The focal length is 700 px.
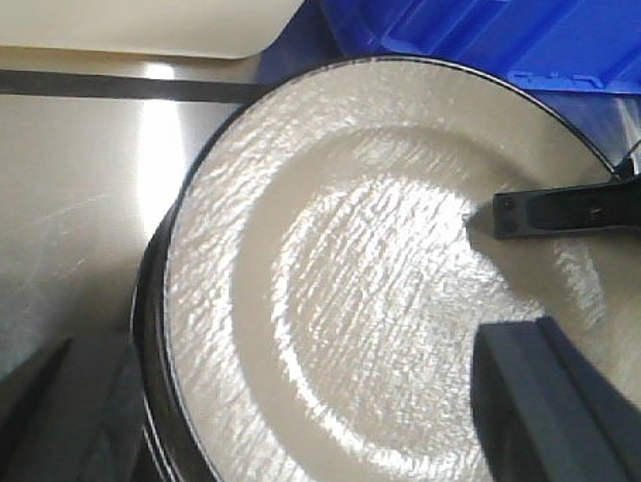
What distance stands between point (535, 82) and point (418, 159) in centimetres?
25.0

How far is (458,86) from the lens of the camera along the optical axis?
1.061 ft

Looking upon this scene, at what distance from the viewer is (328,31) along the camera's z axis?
463 millimetres

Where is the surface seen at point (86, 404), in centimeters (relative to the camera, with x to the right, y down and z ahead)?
(-3.0, 2.1, 9.1)

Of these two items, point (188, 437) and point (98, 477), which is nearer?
point (98, 477)

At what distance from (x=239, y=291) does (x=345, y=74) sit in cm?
10.6

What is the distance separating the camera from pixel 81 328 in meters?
0.28

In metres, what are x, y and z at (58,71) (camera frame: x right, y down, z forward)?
(-0.129, -0.083, 0.337)

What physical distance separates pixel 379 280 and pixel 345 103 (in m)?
0.08

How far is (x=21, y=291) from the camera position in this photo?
0.28 meters

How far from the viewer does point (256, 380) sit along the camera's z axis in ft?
0.85

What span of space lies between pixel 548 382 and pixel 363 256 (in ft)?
0.68

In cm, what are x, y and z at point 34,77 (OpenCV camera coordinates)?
(-13.7, -7.8, 32.9)

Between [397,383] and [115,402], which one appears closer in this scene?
[115,402]

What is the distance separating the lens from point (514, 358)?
0.327ft

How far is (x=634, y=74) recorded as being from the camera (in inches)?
22.74

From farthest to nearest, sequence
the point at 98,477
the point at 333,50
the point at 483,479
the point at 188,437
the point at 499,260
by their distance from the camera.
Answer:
1. the point at 333,50
2. the point at 499,260
3. the point at 483,479
4. the point at 188,437
5. the point at 98,477

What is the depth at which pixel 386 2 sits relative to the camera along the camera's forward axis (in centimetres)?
42.2

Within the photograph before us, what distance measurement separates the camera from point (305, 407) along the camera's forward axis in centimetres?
26.6

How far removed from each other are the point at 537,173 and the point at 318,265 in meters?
0.12

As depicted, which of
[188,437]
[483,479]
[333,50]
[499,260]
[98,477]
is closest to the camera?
[98,477]

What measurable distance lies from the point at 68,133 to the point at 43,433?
10.49 inches

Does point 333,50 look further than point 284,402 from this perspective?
Yes
